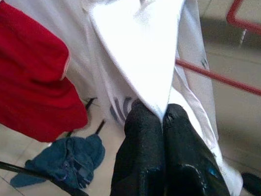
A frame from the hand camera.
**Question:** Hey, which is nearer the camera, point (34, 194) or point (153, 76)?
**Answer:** Point (153, 76).

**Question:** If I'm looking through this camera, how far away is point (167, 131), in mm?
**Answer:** 70 mm.

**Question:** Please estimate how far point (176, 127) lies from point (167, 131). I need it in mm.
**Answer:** 3 mm.

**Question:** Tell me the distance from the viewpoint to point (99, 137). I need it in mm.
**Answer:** 1015 mm.

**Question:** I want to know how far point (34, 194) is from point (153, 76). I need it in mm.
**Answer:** 1095 mm.

